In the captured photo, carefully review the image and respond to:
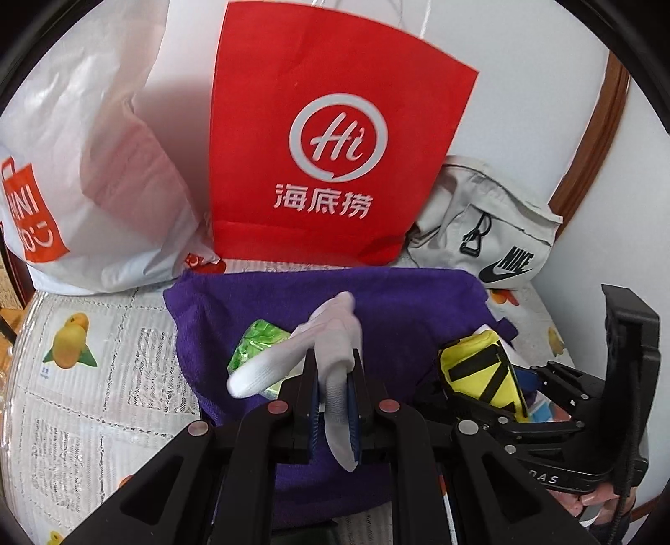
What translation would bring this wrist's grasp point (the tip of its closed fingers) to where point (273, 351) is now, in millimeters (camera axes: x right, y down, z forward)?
(-30, -2, 3)

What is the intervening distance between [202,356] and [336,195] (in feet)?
0.61

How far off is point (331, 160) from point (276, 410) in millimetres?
205

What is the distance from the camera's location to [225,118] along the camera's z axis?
16.3 cm

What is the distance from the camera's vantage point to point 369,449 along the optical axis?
0.06 meters

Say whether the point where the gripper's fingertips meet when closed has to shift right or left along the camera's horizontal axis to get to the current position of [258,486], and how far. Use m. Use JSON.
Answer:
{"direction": "left", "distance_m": 0.016}

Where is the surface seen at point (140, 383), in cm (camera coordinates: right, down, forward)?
(-16.3, 7.9, 16.5)

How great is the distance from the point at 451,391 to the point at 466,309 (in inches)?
7.00

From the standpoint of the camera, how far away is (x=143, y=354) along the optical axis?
182 millimetres

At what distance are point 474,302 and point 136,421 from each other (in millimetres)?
392

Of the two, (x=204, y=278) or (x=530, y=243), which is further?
(x=530, y=243)

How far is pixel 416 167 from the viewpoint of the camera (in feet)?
0.73

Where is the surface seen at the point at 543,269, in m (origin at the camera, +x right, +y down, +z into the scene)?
(0.582, -0.060, 0.523)

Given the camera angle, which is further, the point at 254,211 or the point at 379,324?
the point at 379,324

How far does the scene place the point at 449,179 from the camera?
27.5cm

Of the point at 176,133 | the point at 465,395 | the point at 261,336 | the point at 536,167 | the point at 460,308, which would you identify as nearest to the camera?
the point at 465,395

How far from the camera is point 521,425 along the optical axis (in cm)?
10.9

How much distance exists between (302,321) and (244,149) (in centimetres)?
16.9

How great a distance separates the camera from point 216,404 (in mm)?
151

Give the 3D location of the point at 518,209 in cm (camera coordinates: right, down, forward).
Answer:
(27.4, -12.0, 28.9)

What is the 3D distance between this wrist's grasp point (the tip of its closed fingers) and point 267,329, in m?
0.09

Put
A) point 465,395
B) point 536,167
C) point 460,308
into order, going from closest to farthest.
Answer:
point 465,395 < point 460,308 < point 536,167

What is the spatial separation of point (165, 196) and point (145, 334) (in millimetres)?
129

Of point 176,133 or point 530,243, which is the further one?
point 530,243

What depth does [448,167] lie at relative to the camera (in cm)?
27.1

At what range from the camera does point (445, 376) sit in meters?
0.17

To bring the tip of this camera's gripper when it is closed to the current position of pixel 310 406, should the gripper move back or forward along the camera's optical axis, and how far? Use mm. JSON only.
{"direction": "back", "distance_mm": 53}
